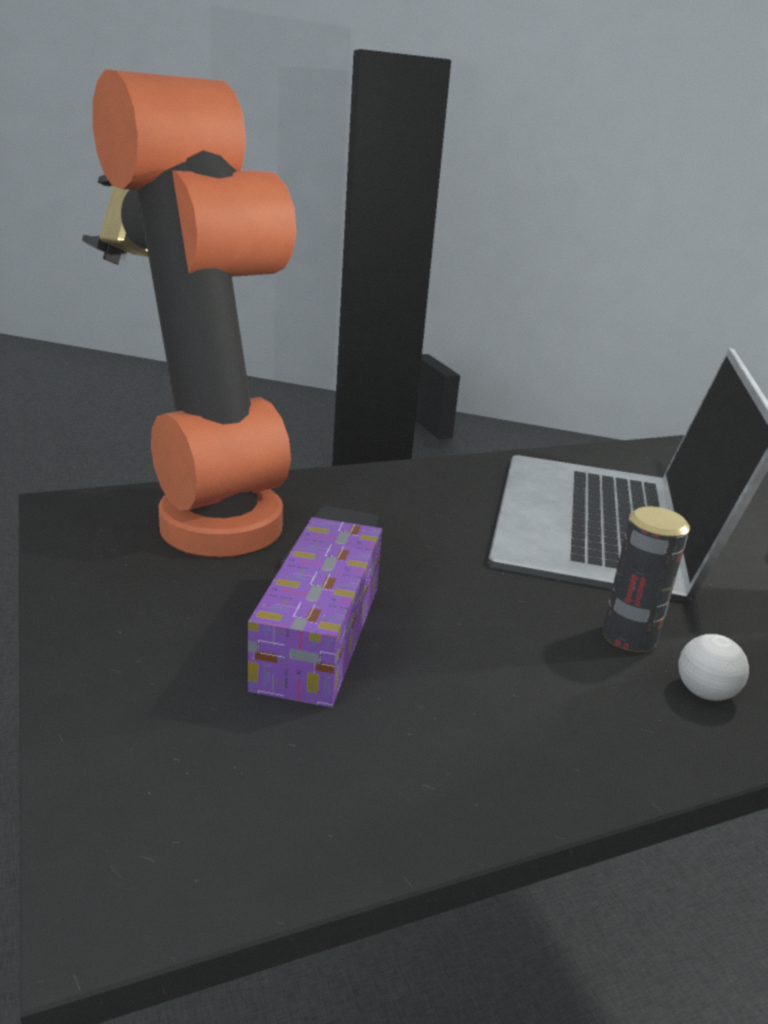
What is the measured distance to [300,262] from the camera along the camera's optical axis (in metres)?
3.43

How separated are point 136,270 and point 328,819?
355.0cm

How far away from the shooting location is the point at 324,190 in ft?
10.73

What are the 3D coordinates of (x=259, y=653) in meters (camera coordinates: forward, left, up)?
(0.652, 0.101, -0.115)

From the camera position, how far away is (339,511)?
965 mm

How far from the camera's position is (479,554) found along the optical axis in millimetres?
914

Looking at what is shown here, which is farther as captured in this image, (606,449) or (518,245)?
(518,245)

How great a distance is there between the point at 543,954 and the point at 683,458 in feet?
2.62

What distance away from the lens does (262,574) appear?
84.0 cm

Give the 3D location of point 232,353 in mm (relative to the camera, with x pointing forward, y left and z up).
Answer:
(832, 157, 165)

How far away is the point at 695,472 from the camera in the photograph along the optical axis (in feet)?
3.21

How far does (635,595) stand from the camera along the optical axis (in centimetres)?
73.6

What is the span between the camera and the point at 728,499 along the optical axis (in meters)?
0.83

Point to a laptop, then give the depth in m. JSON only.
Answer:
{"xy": [596, 503], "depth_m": 1.031}

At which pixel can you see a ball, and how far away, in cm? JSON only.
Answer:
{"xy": [713, 667], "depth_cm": 67.9}

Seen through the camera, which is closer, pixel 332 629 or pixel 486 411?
pixel 332 629

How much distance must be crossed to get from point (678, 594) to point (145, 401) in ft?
9.31

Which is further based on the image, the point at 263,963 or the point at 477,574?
the point at 477,574

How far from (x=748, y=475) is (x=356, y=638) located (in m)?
0.42
